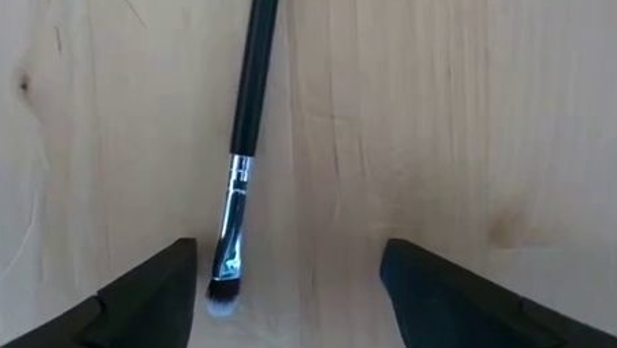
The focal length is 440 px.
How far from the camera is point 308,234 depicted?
3.71 inches

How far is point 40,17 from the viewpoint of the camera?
0.271ft

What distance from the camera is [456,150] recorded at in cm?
9.5

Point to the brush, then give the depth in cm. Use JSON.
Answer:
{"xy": [248, 105], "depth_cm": 8.9}

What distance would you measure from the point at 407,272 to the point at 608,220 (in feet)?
0.145

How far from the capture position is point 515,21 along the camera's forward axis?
0.093 metres

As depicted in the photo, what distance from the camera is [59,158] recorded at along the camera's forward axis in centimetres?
8.6

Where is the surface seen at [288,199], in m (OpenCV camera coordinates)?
(-0.005, 0.005, 0.093)

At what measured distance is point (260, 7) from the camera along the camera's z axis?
0.285 ft

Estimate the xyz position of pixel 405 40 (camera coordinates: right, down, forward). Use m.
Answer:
(0.019, -0.026, 0.091)

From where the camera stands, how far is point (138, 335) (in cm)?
6.4

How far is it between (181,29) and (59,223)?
0.157 ft

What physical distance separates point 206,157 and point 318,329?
0.045 metres

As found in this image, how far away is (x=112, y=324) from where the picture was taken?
0.061 meters
